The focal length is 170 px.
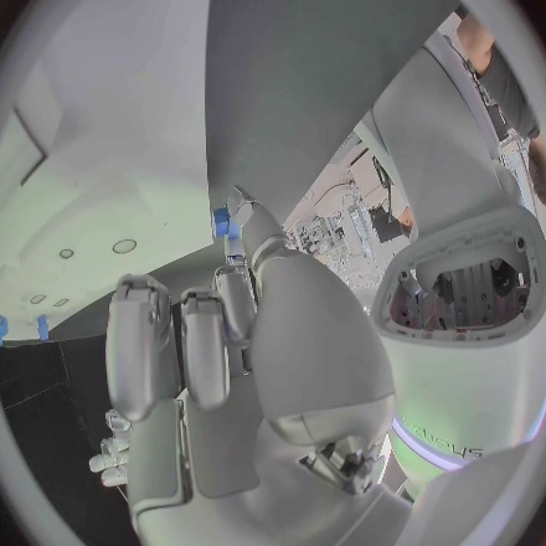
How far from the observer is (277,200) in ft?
0.743

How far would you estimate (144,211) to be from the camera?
0.097 meters

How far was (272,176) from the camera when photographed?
16.5cm

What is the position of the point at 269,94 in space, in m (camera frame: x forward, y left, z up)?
(0.076, 0.002, 0.083)

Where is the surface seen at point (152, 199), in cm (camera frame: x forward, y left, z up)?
(9.3, 8.4, 4.1)

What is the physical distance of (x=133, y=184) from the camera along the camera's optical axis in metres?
0.072

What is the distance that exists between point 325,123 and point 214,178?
10.2cm

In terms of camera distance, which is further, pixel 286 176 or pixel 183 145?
pixel 286 176

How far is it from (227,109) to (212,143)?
0.021m

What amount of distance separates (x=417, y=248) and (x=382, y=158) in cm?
13.6

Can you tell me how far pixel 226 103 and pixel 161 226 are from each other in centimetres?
10.2

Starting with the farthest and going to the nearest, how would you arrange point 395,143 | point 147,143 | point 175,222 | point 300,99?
point 395,143 > point 175,222 > point 300,99 > point 147,143

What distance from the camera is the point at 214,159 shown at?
0.102m

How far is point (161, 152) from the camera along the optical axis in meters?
0.069

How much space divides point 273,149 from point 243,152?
29 millimetres

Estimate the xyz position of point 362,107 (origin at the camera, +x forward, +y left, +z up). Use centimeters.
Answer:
(11.2, -8.4, 12.3)

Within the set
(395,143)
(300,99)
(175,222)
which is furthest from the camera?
(395,143)

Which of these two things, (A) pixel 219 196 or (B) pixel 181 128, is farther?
(A) pixel 219 196

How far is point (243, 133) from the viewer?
0.095 metres

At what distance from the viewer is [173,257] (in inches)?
7.87

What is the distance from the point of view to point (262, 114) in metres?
0.088

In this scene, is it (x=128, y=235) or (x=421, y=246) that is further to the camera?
(x=421, y=246)

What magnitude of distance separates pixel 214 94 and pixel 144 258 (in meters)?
0.160
